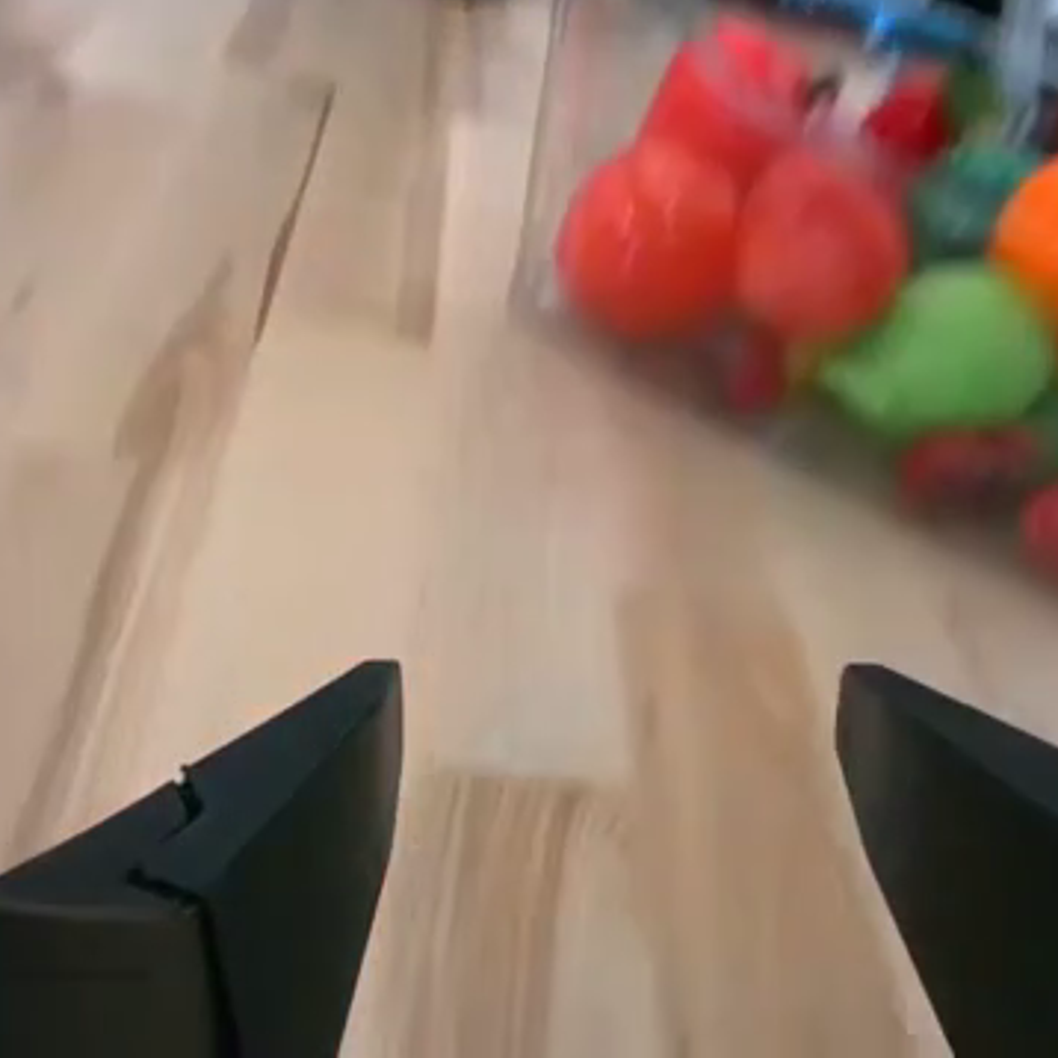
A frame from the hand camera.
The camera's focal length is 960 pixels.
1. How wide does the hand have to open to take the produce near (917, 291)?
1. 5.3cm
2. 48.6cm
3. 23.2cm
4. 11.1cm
1.
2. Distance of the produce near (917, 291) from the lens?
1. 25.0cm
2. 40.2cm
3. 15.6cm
1.
